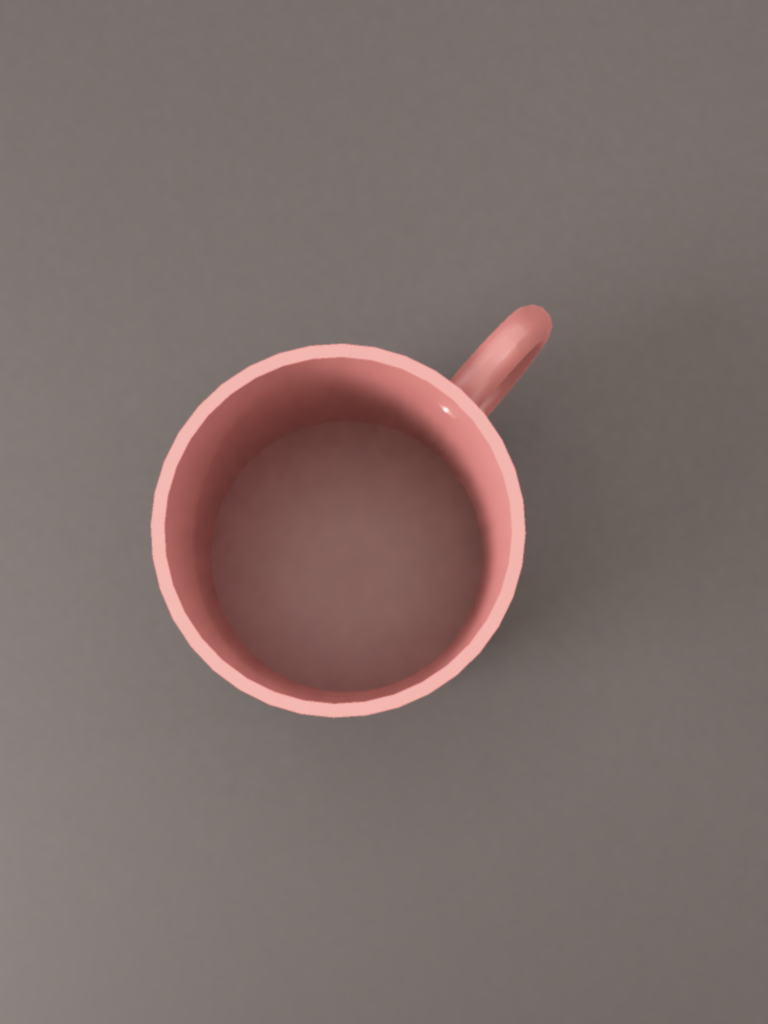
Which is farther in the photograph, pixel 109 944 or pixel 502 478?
pixel 109 944

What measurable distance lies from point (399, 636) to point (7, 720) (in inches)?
4.60

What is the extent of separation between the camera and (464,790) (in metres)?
0.501

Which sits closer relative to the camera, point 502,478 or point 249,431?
point 502,478

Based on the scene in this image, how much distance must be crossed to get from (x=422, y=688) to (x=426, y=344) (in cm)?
15.1

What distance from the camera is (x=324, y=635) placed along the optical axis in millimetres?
501

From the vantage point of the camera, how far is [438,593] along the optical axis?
0.502 meters

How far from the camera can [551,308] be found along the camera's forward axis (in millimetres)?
513

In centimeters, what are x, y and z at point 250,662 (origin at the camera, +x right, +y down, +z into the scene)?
(-3.5, 4.0, 45.8)

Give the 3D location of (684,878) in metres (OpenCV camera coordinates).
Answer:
(0.087, 0.106, 0.499)

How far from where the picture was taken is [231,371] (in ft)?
1.676

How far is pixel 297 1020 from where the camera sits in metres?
0.496

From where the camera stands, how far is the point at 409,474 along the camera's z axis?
0.505 meters

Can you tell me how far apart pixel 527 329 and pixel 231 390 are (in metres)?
0.075

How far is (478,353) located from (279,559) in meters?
0.116

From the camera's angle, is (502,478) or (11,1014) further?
(11,1014)

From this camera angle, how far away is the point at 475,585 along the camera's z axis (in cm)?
50.2
